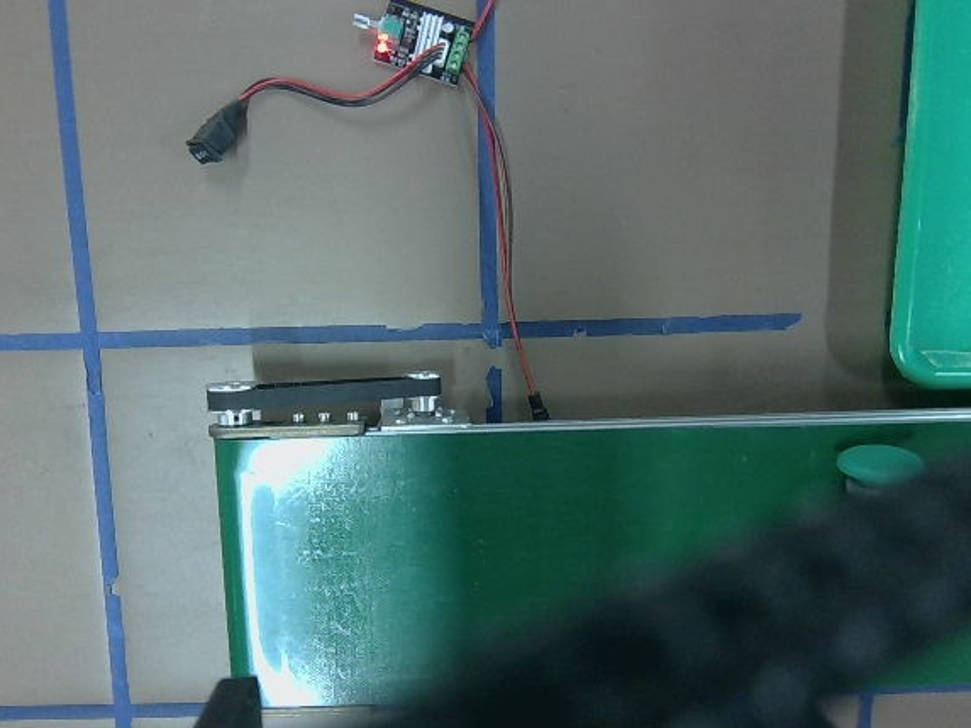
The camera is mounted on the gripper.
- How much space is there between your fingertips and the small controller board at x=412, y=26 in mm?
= 389
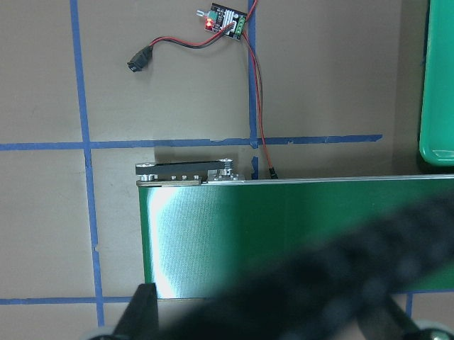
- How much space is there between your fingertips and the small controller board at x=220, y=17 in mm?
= 388
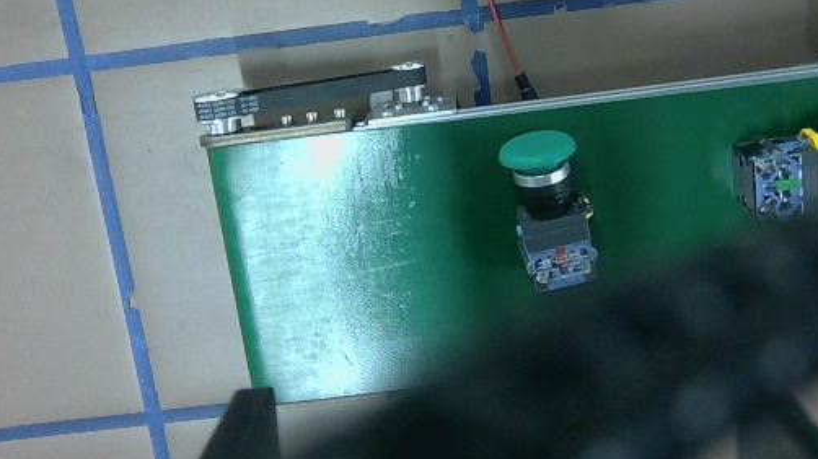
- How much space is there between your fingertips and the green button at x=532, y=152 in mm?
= 237
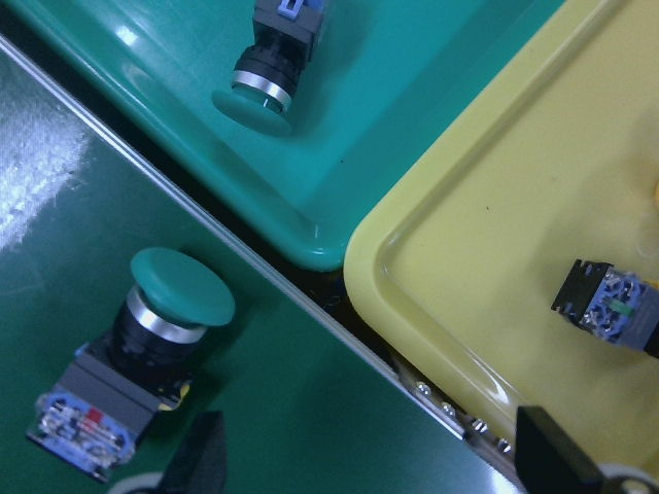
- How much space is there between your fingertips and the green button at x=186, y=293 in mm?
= 74
